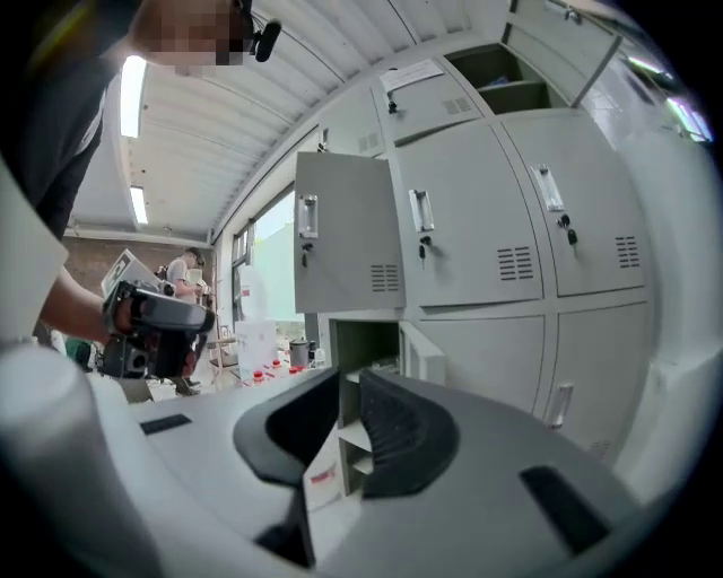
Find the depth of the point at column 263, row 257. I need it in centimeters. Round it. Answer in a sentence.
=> The z-distance from the camera to the point at column 263, row 257 is 253 centimeters.
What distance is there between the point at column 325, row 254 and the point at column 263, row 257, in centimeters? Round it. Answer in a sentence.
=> Measured in 3D, the distance from the point at column 325, row 254 to the point at column 263, row 257 is 261 centimeters.
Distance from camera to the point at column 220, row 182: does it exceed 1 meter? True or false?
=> True
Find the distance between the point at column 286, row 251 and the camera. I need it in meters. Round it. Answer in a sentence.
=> The point at column 286, row 251 appears at a camera distance of 2.12 meters.
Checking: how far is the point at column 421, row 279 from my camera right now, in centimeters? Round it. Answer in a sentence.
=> Seen from the camera, the point at column 421, row 279 lies at a depth of 37 centimeters.
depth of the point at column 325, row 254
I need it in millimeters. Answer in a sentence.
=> Along the camera's viewing axis, the point at column 325, row 254 is 371 millimeters out.
